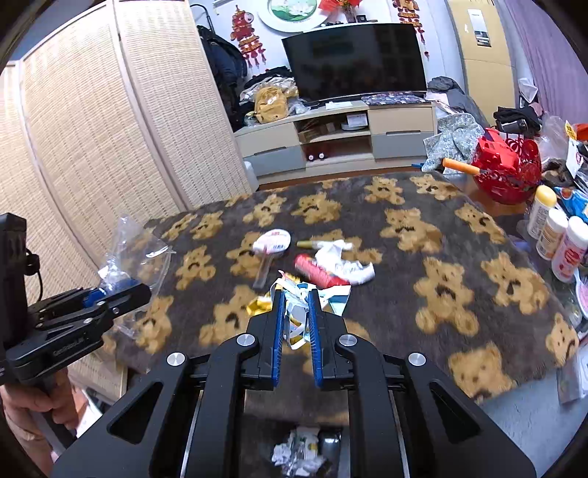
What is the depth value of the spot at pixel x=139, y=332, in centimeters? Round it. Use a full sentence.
The spot at pixel x=139, y=332 sits 34 centimeters from the camera.
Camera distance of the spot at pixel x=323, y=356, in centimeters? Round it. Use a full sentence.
The z-distance from the camera to the spot at pixel x=323, y=356 is 7 centimeters.
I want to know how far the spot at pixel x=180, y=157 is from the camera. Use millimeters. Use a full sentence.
The spot at pixel x=180, y=157 sits 828 millimeters from the camera.
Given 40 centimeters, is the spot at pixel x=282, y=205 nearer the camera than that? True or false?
false
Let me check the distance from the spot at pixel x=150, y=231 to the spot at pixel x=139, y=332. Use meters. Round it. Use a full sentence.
The Euclidean distance from the spot at pixel x=150, y=231 to the spot at pixel x=139, y=332 measures 0.47 meters.
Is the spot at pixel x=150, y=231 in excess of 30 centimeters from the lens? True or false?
true
